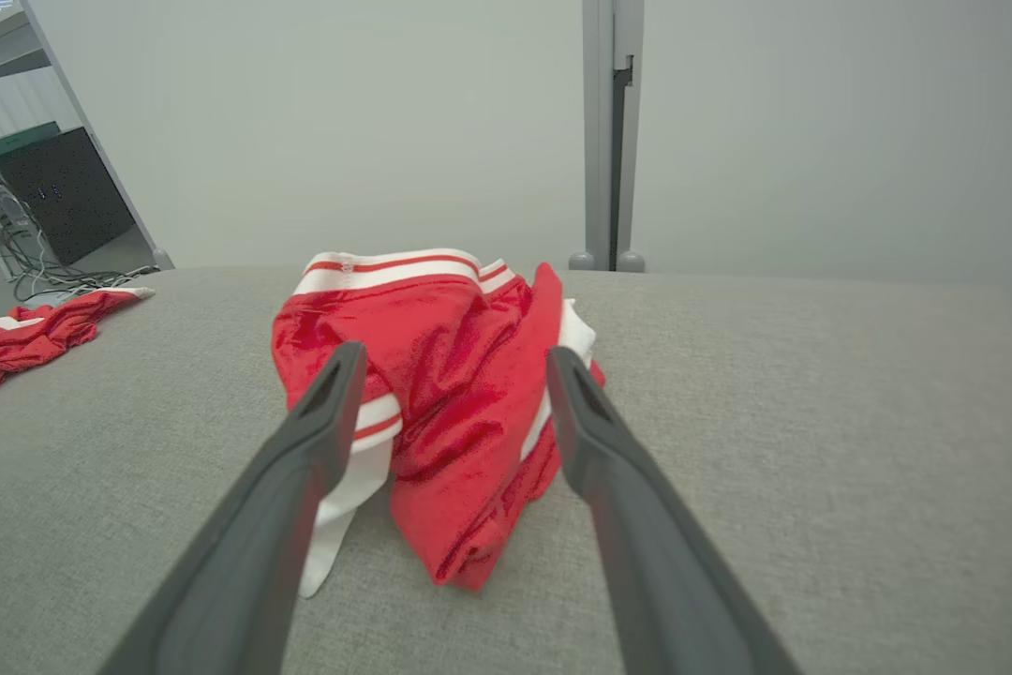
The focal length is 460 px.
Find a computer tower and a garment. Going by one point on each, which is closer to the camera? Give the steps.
Computer tower: at (4, 217), depth ~ 176.1 cm
Garment: at (444, 375), depth ~ 19.2 cm
Comparison: 19.2 < 176.1
Answer: garment
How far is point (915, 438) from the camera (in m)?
0.22
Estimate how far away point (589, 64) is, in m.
0.56
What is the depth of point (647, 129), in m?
0.58
